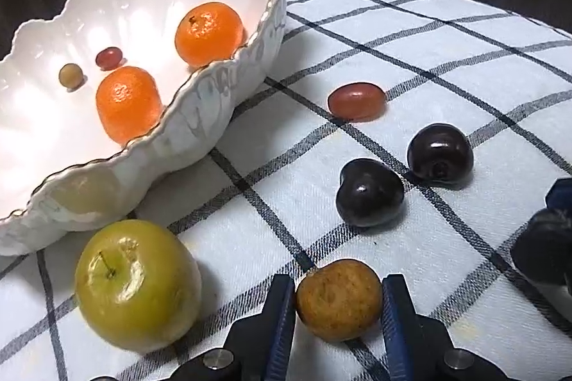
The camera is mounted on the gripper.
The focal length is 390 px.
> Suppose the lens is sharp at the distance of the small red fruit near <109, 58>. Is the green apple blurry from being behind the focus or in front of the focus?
In front of the focus
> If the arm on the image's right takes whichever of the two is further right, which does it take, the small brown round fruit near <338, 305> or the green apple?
The small brown round fruit
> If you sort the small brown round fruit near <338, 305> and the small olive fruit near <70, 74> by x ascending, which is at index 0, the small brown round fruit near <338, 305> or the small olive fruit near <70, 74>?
The small olive fruit
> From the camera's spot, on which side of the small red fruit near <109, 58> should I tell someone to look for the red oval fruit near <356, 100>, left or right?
Right
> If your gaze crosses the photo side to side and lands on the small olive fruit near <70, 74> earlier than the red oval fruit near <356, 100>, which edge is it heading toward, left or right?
Right
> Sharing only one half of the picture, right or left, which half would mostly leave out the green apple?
Right
